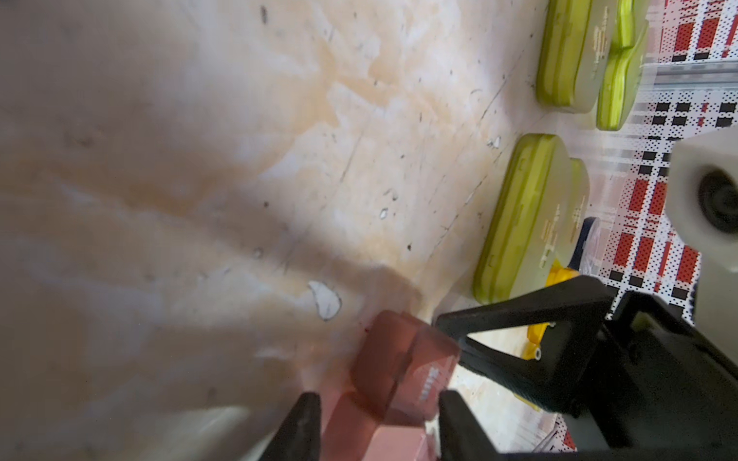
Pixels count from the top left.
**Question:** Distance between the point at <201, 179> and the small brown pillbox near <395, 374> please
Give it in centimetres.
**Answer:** 7.8 cm

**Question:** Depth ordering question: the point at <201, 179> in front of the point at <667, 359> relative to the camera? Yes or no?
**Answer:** yes

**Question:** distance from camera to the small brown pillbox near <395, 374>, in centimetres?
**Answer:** 10.6 cm

